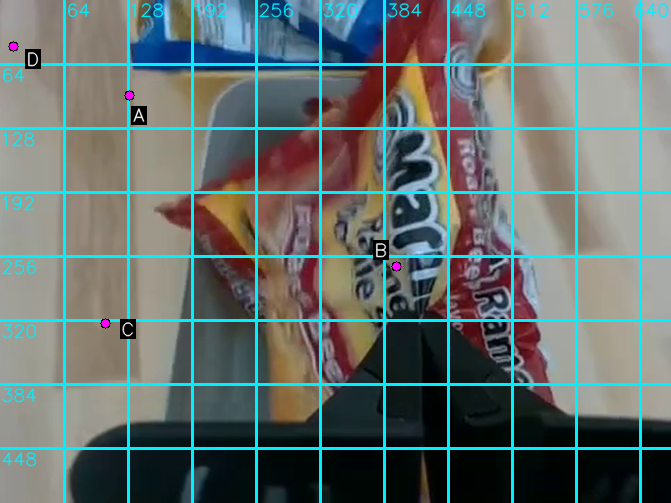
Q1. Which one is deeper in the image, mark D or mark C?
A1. mark D

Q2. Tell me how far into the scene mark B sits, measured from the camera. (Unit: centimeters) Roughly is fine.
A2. 12

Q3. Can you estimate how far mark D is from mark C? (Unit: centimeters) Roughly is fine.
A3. 24

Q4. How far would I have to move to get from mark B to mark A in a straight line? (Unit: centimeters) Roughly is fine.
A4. 31

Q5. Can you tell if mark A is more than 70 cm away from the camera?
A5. nope

